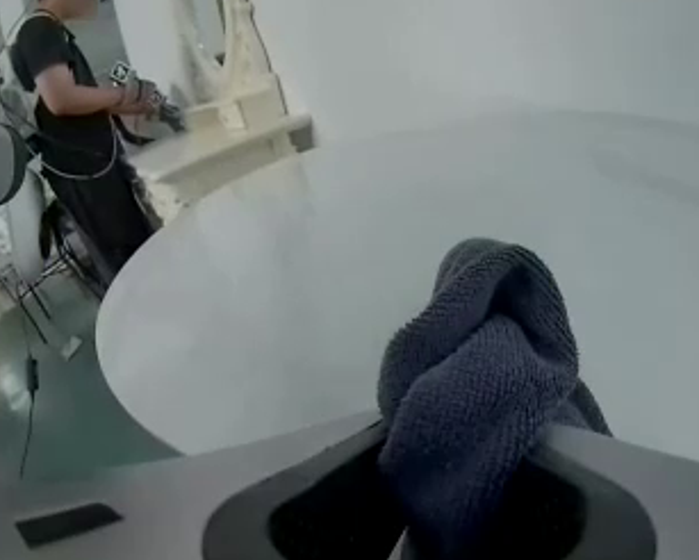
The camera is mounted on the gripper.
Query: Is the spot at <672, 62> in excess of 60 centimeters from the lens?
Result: nope
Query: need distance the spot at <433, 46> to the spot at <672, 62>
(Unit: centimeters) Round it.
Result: 39 centimeters
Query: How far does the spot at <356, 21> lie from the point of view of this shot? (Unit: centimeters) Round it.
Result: 61 centimeters
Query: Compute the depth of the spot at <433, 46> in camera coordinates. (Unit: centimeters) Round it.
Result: 51 centimeters
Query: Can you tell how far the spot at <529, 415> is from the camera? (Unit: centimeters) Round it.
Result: 7 centimeters
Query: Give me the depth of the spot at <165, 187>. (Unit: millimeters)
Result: 773 millimeters
